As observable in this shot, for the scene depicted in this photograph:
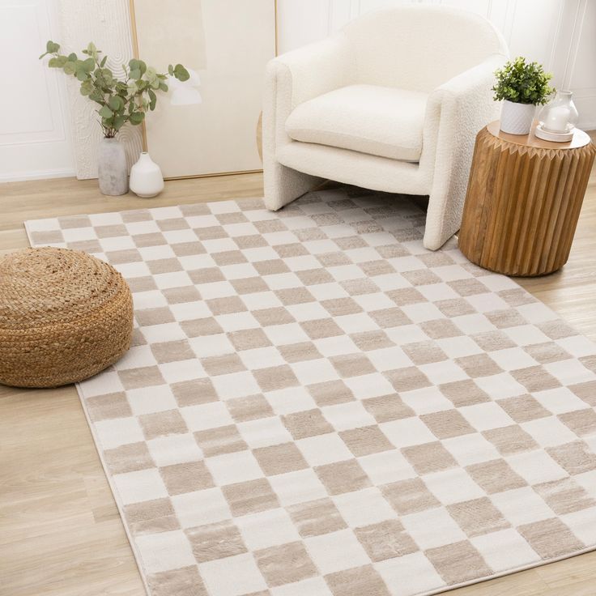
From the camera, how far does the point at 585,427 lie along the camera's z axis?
224cm

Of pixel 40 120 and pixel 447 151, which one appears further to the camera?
pixel 40 120

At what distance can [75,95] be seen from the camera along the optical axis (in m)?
3.65

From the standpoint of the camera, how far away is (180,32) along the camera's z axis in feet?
11.9

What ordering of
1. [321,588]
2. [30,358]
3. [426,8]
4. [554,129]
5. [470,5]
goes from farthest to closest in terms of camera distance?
[470,5] > [426,8] > [554,129] > [30,358] > [321,588]

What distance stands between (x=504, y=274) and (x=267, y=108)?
3.84ft

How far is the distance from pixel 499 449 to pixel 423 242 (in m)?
1.32

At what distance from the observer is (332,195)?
3.73 meters

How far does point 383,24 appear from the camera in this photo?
3555 millimetres

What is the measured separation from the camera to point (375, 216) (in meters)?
3.53

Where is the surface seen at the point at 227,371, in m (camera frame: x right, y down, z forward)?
(-0.21, 0.22, 2.43)

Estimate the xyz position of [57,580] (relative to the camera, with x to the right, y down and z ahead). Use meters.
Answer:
(-0.52, 0.61, 1.73)

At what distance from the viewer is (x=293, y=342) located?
258cm

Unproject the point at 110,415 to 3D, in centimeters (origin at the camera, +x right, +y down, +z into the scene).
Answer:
(-52, 32, 222)

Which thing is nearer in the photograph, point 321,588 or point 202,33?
point 321,588

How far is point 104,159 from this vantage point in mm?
3588

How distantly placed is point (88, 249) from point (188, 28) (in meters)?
1.19

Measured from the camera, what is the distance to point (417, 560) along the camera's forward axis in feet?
5.89

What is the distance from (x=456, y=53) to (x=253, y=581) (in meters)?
2.48

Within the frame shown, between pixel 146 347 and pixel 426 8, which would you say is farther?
pixel 426 8

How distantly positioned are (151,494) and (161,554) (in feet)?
0.64

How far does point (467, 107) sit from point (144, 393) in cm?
161

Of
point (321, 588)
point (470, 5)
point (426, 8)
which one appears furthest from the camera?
point (470, 5)
